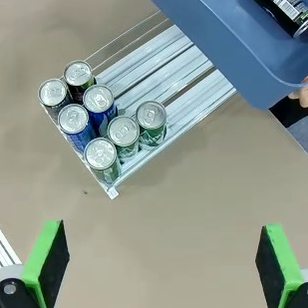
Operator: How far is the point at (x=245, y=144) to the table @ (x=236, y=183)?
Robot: 8.6 centimeters
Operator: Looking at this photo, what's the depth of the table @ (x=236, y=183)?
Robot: 70.1 centimeters
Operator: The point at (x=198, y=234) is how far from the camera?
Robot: 67.4 centimeters
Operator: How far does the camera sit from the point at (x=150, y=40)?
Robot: 77.3 centimeters
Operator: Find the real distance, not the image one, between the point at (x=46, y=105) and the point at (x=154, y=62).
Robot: 27.0 centimeters
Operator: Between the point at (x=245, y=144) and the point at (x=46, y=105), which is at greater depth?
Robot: the point at (x=245, y=144)
